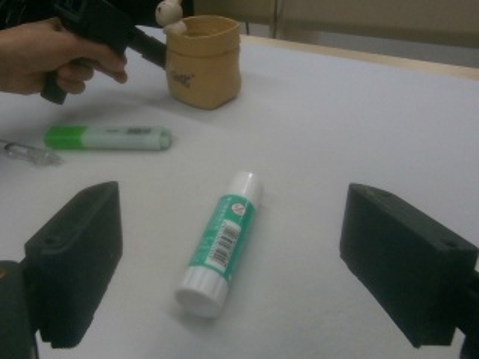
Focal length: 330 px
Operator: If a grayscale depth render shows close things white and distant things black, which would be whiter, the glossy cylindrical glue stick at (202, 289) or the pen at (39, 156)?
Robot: The glossy cylindrical glue stick
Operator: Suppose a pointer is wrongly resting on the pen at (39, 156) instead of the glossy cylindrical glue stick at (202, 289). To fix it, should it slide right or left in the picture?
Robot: Right
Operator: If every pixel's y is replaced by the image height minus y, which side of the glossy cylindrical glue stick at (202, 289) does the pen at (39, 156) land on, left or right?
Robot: Left
